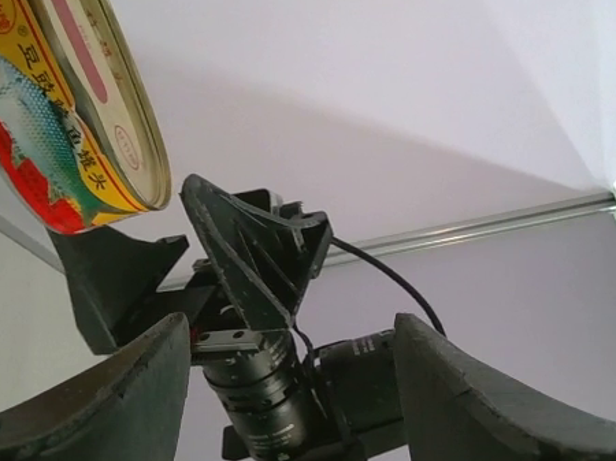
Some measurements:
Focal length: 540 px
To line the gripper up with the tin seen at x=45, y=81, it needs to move 8.6 cm left.
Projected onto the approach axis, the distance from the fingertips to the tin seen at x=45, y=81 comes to 8.7 cm.
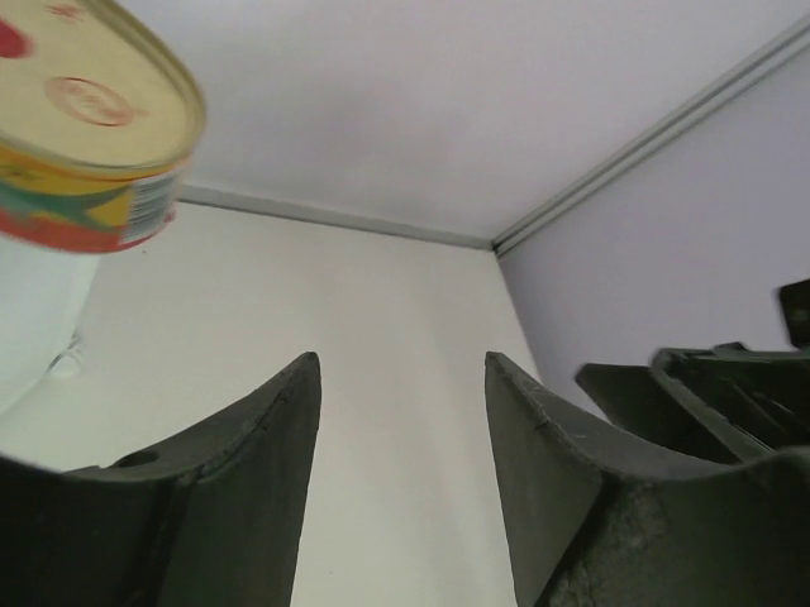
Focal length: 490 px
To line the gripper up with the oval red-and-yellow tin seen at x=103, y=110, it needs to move 8.3 cm left.
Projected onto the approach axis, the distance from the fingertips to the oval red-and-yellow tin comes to 4.8 cm.
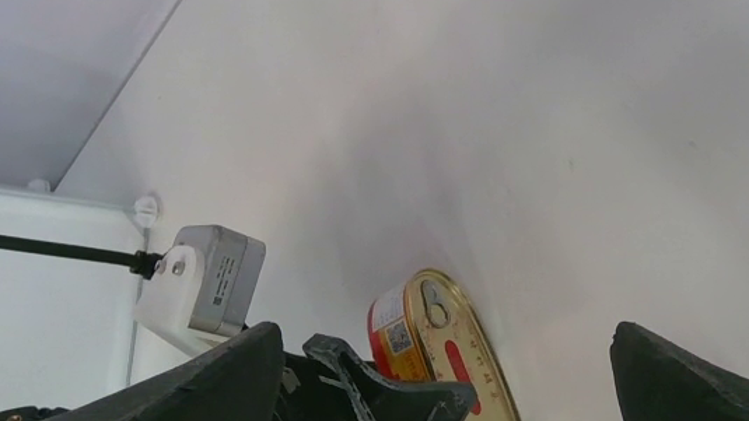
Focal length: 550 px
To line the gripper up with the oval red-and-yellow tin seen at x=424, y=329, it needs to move 1.4 cm left.
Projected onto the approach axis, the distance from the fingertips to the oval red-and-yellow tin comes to 9.8 cm.
